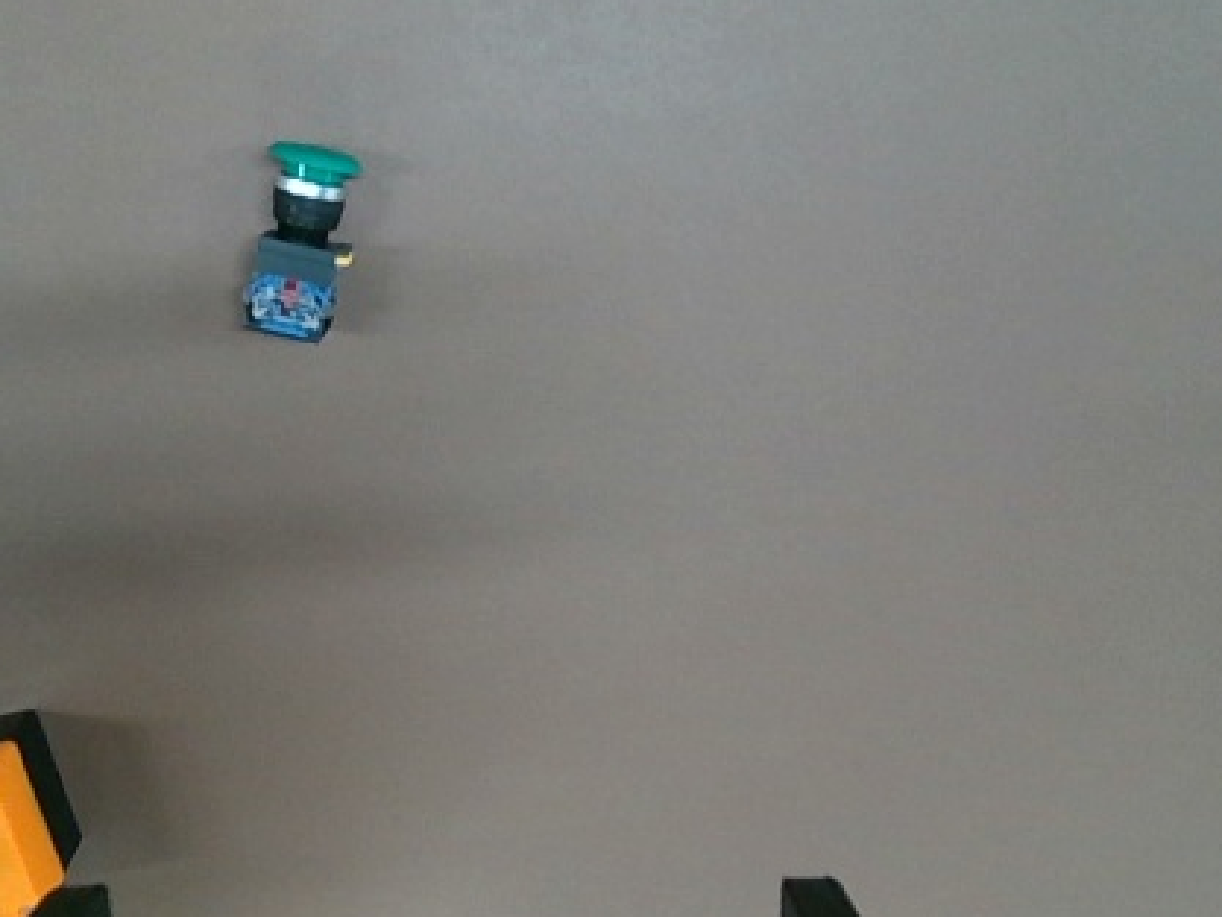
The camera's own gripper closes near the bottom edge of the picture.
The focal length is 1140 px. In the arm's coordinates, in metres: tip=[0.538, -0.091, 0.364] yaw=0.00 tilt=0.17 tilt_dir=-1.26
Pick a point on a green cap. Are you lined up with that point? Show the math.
Green cap: at (312, 162)
Spot straight below the gripper: (447, 394)
Error right in the picture ~ -0.053 m
Error up in the picture ~ 0.104 m
Picture right, in the arm's axes = (cos(yaw), sin(yaw)) = (cos(0.00), sin(0.00)) = (1.000, 0.000)
Picture up, in the arm's axes = (-sin(yaw), cos(yaw)) = (0.000, 1.000)
Move = error right * picture right + error up * picture up = -0.053 * (1.000, 0.000) + 0.104 * (0.000, 1.000) = (-0.053, 0.104) m
Target = tip + move = (0.538, -0.091) + (-0.053, 0.104) = (0.485, 0.013) m
Distance to move = sqrt((-0.053)**2 + 0.104**2) = 0.117 m
Lined up (within 0.02 m)? 0.117 >= 0.02, so no
